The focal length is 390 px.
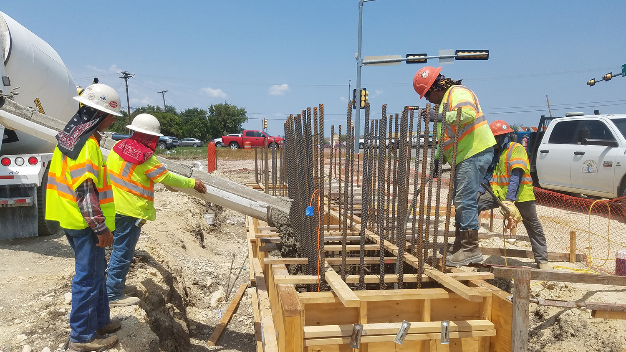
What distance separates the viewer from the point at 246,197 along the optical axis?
4.57 meters

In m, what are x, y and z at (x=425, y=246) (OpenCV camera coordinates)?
(0.90, 0.56, 3.12)

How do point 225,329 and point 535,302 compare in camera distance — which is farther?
point 225,329

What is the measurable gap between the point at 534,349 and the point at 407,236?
1.59m

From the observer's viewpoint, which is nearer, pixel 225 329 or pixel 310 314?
pixel 310 314

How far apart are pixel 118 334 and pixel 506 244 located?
5235mm

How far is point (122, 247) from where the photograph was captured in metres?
3.53

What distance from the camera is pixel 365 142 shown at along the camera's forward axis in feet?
11.5

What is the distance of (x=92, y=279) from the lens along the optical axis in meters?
2.79

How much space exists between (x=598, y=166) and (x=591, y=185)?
1.39ft

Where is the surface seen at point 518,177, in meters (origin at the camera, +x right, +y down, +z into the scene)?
(2.29, 0.02, 4.35)

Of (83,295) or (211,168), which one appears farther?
(211,168)

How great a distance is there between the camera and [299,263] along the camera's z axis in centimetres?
329

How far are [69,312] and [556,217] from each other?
8657 mm

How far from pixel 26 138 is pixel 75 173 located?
4.69 m

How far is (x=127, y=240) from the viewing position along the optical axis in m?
3.55

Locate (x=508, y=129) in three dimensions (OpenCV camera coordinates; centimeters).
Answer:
(233, -55, 464)

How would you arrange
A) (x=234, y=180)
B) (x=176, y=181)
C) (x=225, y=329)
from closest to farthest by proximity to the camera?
1. (x=176, y=181)
2. (x=225, y=329)
3. (x=234, y=180)

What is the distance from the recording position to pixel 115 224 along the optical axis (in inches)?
135

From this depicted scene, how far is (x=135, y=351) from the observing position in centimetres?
310

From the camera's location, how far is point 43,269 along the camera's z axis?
456 cm

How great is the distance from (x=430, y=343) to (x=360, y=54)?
44.3ft

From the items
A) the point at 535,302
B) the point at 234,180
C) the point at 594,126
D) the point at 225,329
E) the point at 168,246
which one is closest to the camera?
the point at 535,302
